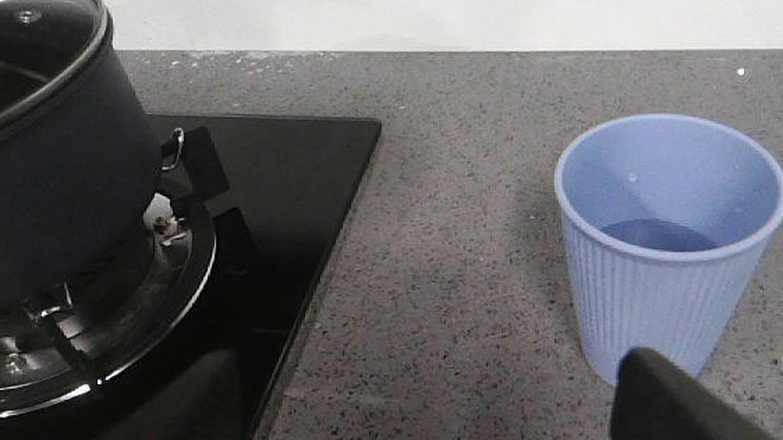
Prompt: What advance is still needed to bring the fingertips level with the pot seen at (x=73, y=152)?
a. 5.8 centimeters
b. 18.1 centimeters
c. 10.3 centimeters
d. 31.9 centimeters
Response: b.

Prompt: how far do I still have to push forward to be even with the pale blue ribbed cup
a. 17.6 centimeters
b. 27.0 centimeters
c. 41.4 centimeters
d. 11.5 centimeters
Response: a.

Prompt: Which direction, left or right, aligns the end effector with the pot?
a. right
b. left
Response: b.

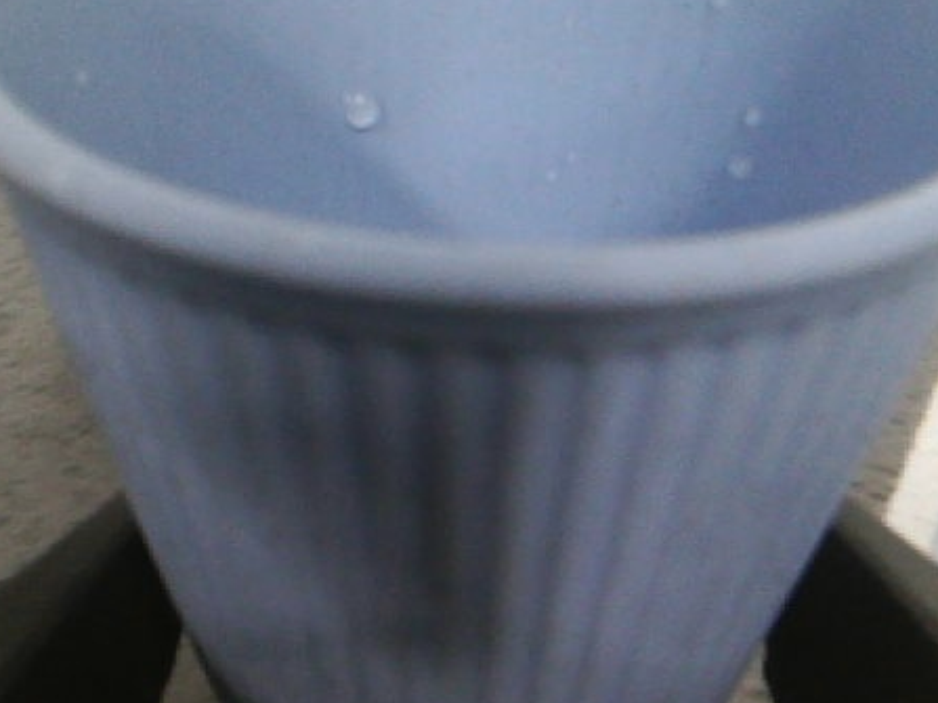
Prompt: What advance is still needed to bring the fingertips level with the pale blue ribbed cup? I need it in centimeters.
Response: 1.0 centimeters

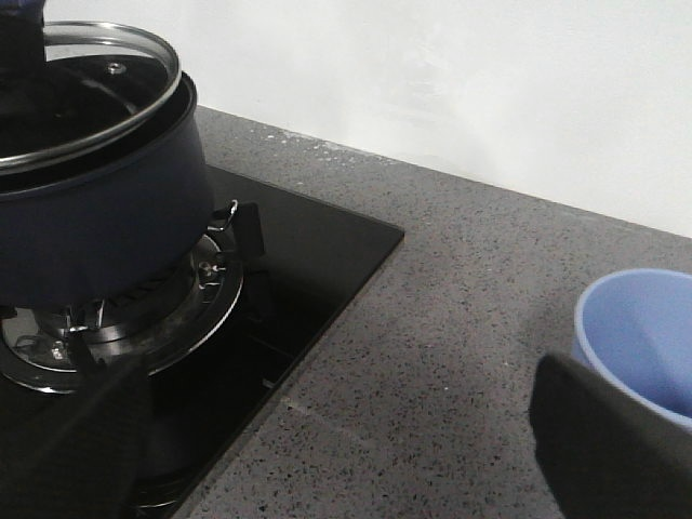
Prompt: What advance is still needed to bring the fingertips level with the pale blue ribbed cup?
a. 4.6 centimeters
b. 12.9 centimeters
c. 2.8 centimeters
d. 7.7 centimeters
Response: b.

